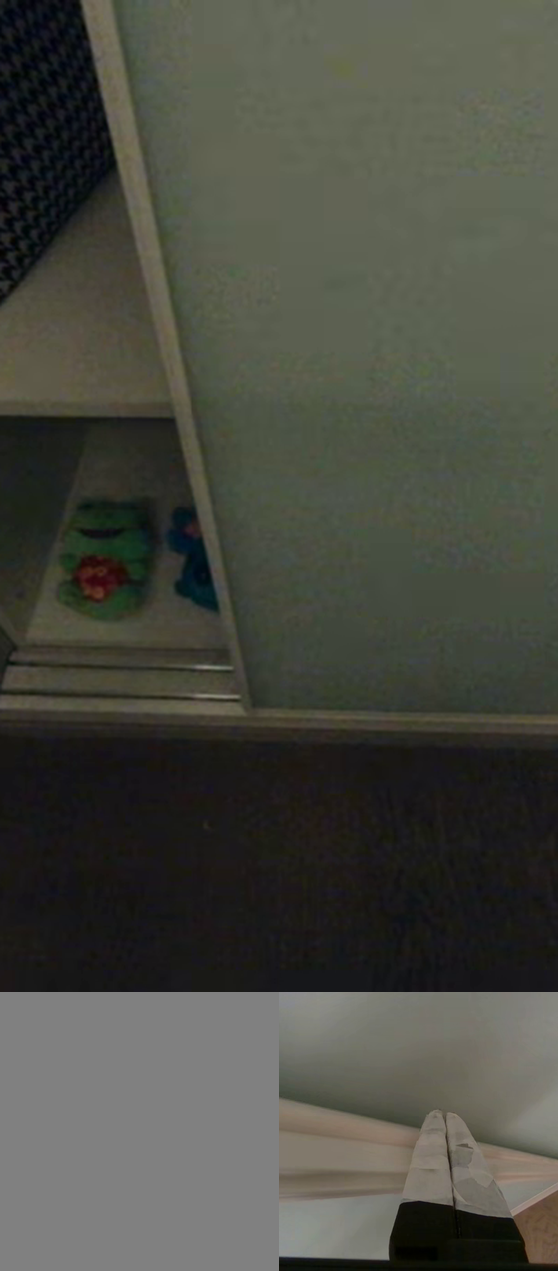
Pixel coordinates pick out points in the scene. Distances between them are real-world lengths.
what is distance between pixel (x=553, y=1246) and pixel (x=544, y=1252)
29 mm
Pixel (x=535, y=1235) — depth?
674 mm
Using depth, how far is pixel (x=535, y=1235) from pixel (x=550, y=1215)?
72 mm
In this picture, how far from the camera is pixel (x=544, y=1252)?
654 mm
Work out how far pixel (x=553, y=1246) is from the camera's viewpoint.
645 mm
For this image, is pixel (x=550, y=1215) less than 300 mm away from the camera? Return a boolean.
false
